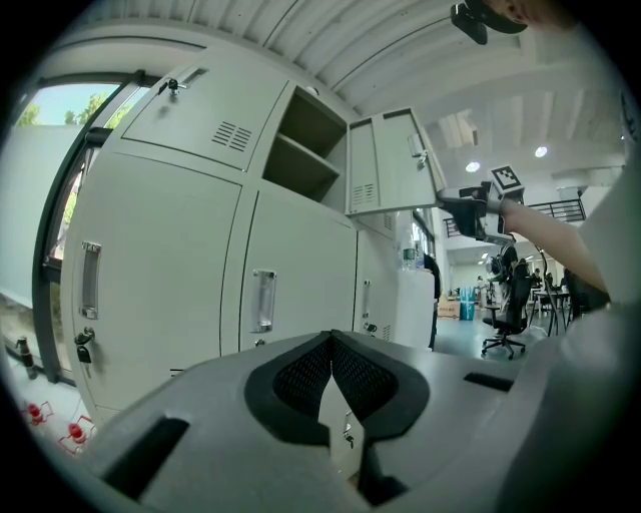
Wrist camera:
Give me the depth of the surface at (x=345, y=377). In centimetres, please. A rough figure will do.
about 8 centimetres

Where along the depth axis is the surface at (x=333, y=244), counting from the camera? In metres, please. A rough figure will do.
about 0.37 metres

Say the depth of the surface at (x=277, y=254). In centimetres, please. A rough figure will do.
about 28 centimetres

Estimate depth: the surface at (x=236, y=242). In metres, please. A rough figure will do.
about 0.23 metres

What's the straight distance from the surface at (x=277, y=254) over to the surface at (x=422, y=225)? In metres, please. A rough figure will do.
about 4.33 metres

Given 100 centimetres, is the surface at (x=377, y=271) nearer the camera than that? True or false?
true

